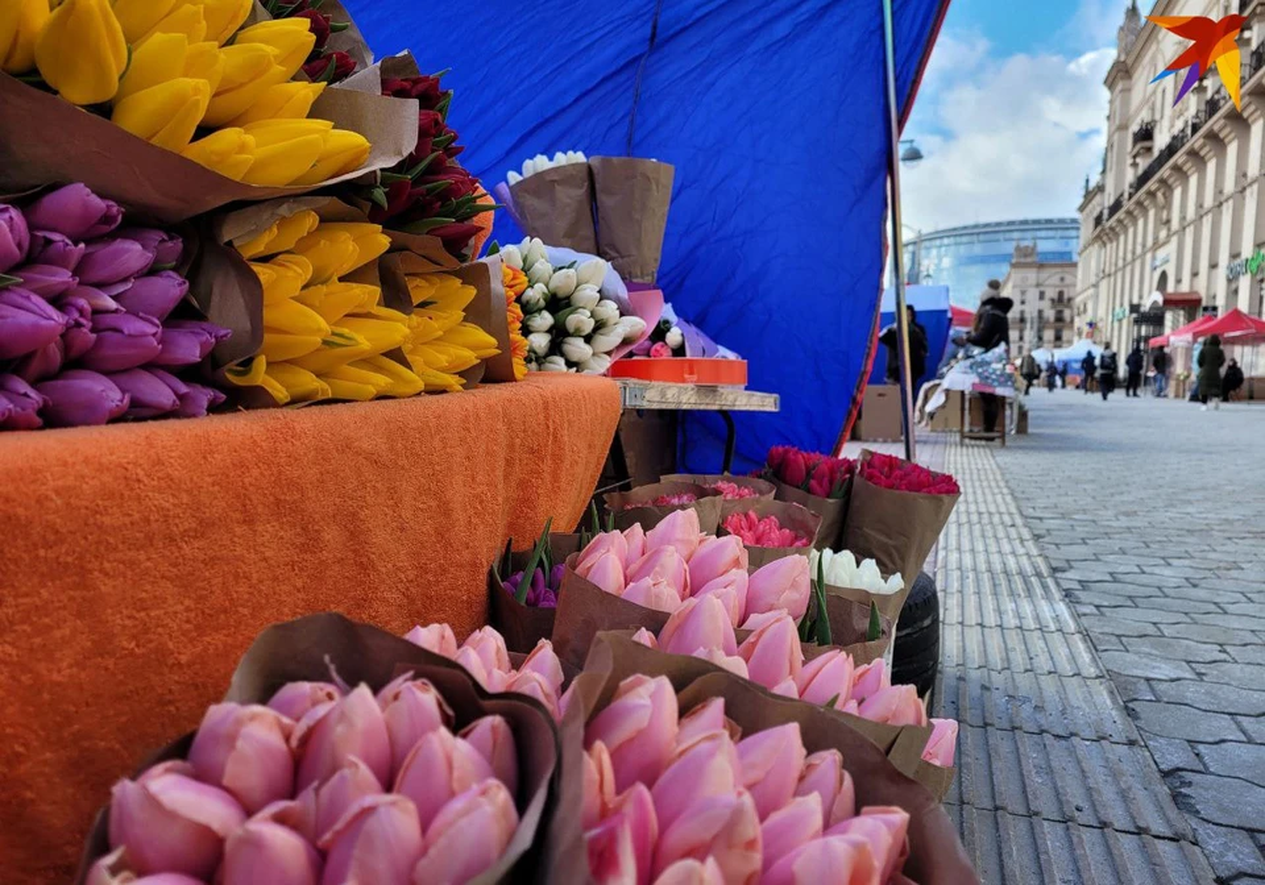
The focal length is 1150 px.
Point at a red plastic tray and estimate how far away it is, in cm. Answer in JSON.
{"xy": [683, 370], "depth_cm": 238.0}
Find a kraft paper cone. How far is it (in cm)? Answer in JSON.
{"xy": [631, 214], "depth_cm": 265.4}
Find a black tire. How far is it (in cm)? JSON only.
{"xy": [917, 638], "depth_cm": 211.9}
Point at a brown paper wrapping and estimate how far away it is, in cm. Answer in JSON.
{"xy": [894, 526], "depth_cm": 208.1}
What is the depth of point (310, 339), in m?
1.21
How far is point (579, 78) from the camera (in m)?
3.29
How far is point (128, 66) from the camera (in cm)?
110.7
